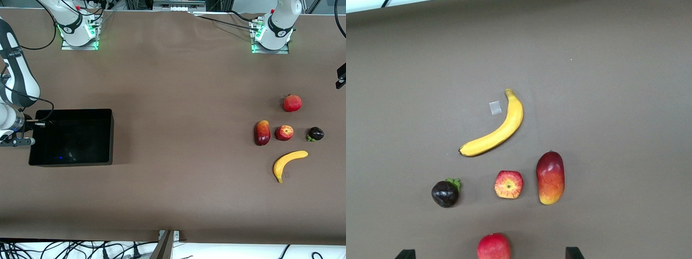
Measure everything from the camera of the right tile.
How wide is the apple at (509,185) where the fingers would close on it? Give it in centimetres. 6.2 centimetres, roughly.
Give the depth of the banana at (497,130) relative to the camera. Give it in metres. About 0.579 metres.
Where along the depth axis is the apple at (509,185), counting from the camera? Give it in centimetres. 55.7 centimetres, roughly.
